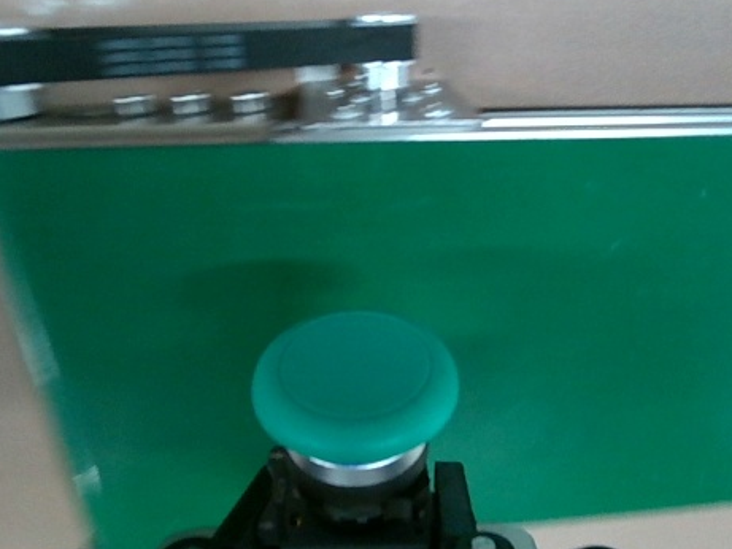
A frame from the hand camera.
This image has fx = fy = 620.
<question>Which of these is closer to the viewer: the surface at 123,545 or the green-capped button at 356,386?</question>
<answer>The green-capped button at 356,386</answer>
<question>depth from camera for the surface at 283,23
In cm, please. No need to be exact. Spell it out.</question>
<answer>Twenty-one centimetres</answer>
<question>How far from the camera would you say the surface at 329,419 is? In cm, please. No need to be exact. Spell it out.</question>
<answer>Twelve centimetres</answer>
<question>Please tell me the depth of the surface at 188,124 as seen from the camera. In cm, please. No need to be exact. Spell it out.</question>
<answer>Sixteen centimetres</answer>
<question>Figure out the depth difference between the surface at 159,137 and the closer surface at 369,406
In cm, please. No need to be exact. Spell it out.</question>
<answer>Three centimetres</answer>
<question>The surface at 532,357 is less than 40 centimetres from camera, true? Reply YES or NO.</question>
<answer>YES</answer>
